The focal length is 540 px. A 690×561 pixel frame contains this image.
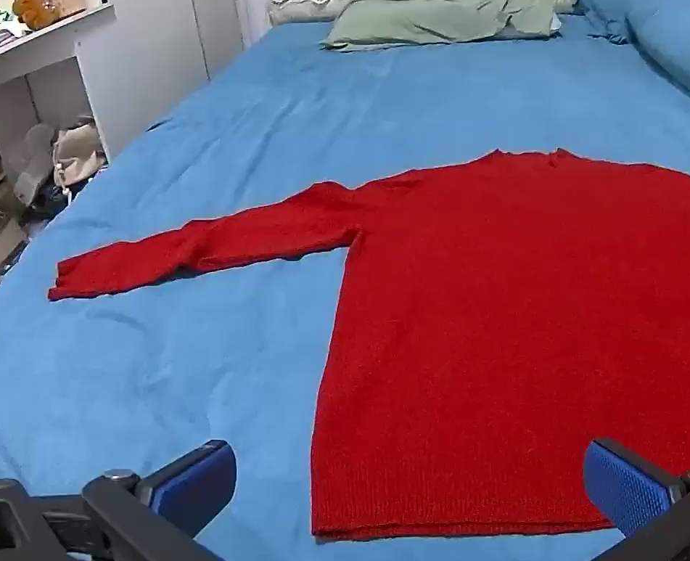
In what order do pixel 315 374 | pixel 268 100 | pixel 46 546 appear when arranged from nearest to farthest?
pixel 46 546, pixel 315 374, pixel 268 100

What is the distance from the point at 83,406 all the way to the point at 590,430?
447 millimetres

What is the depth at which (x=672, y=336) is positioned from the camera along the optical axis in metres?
0.413

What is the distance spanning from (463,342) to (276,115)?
2.461ft

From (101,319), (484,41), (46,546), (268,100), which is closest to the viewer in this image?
(46,546)

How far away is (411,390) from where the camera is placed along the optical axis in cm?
40.9

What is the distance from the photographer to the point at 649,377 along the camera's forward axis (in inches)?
15.04

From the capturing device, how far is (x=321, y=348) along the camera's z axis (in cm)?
47.8

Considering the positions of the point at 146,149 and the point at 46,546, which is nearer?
the point at 46,546

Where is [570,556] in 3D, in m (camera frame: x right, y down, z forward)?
(0.136, 0.169, 0.279)

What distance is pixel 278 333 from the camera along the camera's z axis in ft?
1.663

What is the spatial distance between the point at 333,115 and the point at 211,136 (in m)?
0.236

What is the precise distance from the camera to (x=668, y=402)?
1.171ft

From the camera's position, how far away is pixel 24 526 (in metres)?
0.074

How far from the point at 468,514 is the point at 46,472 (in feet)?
1.168

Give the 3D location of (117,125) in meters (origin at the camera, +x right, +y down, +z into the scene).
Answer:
(-0.580, -0.395, 1.238)

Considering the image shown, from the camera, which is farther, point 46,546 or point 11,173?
point 11,173

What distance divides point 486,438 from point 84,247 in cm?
62.1

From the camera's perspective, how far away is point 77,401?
1.554 feet

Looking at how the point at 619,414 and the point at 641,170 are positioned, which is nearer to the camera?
the point at 619,414

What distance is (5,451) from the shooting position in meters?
0.428

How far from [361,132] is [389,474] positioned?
26.70 inches

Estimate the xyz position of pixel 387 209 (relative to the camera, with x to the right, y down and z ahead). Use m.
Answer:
(0.051, -0.088, 0.662)
